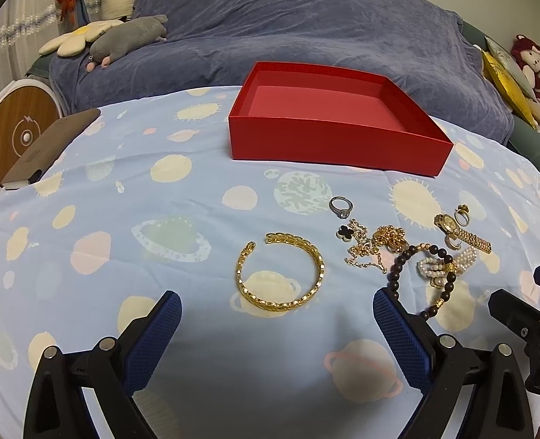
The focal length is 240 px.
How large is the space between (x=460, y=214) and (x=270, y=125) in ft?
0.73

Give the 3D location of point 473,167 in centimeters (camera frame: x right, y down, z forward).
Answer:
(31.2, -8.4, 26.2)

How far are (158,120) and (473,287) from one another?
42.3 cm

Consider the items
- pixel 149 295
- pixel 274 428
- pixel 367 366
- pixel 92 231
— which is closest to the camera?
pixel 274 428

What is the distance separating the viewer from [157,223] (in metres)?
0.18

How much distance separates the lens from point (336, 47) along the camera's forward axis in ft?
2.32

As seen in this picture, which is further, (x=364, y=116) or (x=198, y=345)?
(x=364, y=116)

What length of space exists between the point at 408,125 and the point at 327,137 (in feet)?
0.60

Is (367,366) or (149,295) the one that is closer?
(367,366)

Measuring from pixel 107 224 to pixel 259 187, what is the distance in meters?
0.14

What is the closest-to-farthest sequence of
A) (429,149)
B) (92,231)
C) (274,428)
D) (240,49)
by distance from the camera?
(274,428), (92,231), (429,149), (240,49)

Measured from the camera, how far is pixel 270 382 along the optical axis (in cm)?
11.1

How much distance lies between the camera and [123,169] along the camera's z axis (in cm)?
22.7

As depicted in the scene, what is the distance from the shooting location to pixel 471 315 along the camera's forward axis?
0.415ft

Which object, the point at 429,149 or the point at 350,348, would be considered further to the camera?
the point at 429,149

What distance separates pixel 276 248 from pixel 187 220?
76 millimetres

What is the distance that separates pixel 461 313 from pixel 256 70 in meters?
0.43

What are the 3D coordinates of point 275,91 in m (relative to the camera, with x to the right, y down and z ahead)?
(0.007, -0.219, 0.364)

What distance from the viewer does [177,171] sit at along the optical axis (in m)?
0.22

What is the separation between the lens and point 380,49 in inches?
30.95

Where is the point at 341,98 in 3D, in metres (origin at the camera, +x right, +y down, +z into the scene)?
(0.120, -0.208, 0.357)

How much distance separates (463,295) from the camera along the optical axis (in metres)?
0.14

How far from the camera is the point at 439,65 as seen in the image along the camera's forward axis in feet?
2.47
